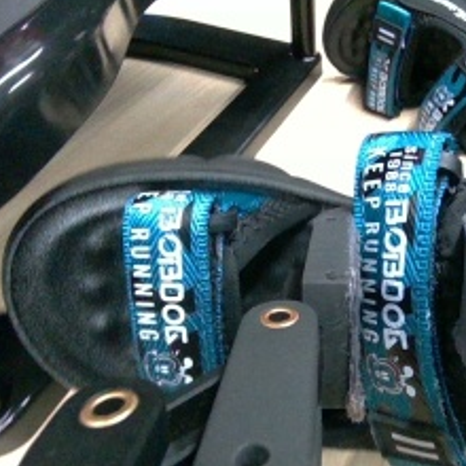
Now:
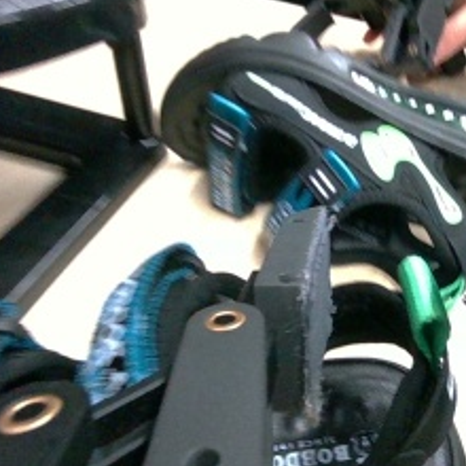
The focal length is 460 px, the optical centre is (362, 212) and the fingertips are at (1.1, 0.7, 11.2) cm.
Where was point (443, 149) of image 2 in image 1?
out of view
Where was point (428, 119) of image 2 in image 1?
out of view
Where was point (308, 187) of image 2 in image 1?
[463, 71]
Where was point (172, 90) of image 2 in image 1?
[337, 4]
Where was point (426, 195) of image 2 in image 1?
out of view
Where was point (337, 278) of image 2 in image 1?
out of view
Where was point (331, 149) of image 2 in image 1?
out of view
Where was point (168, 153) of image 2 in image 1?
[323, 70]
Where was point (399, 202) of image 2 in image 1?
out of view
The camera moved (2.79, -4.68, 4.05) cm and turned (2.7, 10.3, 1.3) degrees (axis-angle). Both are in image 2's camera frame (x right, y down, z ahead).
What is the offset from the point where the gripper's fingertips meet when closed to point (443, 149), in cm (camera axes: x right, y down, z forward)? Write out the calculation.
In image 1: out of view, so can't triangulate
Estimated depth ≈ 20.9 cm
Right of the camera = (x - centre x) * depth / focal length = (443 - 362) * 20.9 / 460 = 3.7 cm
Down from the camera = (y - centre y) * depth / focal length = (149 - 212) * 20.9 / 460 = -2.9 cm
From the fingertips = (right, down, depth) - fingertips = (3.7, -2.9, 20.9) - (1.1, 0.7, 11.2) = (2.6, -3.6, 9.7) cm
Would closing now pinch that exact spot? no
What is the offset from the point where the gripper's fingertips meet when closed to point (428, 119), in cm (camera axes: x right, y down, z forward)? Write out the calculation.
In image 1: out of view, so can't triangulate
Estimated depth ≈ 21.1 cm
Right of the camera = (x - centre x) * depth / focal length = (428 - 362) * 21.1 / 460 = 3.0 cm
Down from the camera = (y - centre y) * depth / focal length = (119 - 212) * 21.1 / 460 = -4.3 cm
From the fingertips = (right, down, depth) - fingertips = (3.0, -4.3, 21.1) - (1.1, 0.7, 11.2) = (1.9, -5.0, 9.9) cm
Would closing now pinch that exact spot? no
